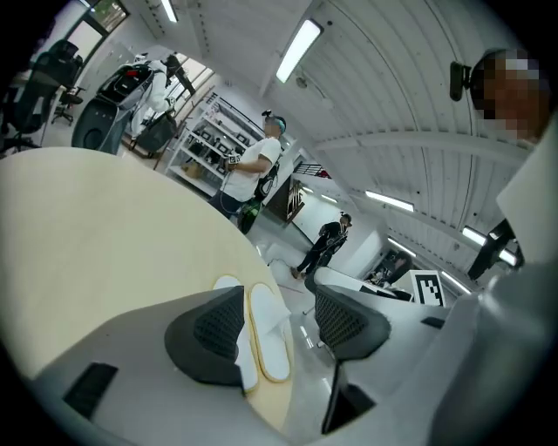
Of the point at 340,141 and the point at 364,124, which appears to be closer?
the point at 364,124

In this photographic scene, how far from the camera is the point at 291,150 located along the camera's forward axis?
10.808 feet

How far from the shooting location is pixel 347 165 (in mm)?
3266

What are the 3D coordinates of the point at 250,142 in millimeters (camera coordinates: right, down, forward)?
(-698, -1871, 2702)

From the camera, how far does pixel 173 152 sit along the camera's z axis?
296.8 centimetres

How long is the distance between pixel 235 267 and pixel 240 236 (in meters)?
0.259

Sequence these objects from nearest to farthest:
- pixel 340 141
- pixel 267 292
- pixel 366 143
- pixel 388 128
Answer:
pixel 267 292 → pixel 388 128 → pixel 366 143 → pixel 340 141

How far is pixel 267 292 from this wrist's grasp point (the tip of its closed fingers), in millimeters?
404

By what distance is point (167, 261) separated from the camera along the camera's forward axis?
0.266 m

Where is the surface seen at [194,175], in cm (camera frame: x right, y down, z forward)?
(-196.9, -110.2, 259.5)

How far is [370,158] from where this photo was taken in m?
2.335

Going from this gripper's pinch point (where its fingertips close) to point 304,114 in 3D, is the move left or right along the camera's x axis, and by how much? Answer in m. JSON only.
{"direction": "right", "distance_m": 0.549}

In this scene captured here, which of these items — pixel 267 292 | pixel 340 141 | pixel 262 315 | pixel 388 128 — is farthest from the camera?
pixel 340 141

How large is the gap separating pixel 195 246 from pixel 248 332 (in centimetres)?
30.7

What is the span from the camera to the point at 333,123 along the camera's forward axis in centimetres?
222.3

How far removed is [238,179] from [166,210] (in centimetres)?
79.9

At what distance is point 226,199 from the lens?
46.03 inches

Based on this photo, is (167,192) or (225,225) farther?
(225,225)

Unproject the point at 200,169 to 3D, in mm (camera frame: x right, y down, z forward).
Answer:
(-1879, -1261, 2647)

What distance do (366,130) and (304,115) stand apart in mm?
1553

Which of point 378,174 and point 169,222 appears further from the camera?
point 378,174

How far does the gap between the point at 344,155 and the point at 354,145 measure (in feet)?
3.039

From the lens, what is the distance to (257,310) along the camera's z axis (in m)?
0.346

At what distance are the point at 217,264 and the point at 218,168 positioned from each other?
9.841 feet

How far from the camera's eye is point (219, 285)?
1.094 ft

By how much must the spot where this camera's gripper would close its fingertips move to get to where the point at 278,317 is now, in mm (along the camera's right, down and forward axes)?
(-16, 253, 264)

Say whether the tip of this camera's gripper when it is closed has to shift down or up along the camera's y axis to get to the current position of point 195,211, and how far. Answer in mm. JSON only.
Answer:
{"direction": "up", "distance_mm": 111}
